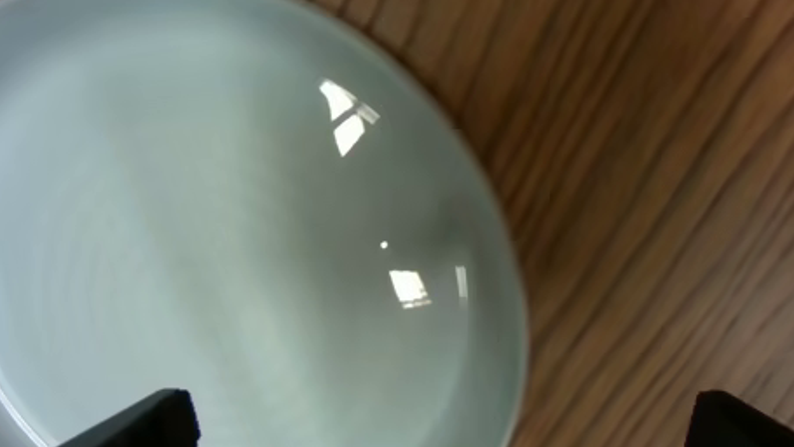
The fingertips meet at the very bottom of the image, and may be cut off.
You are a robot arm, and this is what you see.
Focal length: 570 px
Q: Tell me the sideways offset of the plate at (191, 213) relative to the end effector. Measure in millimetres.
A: left 71 mm
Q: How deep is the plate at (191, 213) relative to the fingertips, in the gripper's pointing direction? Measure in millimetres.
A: approximately 78 mm
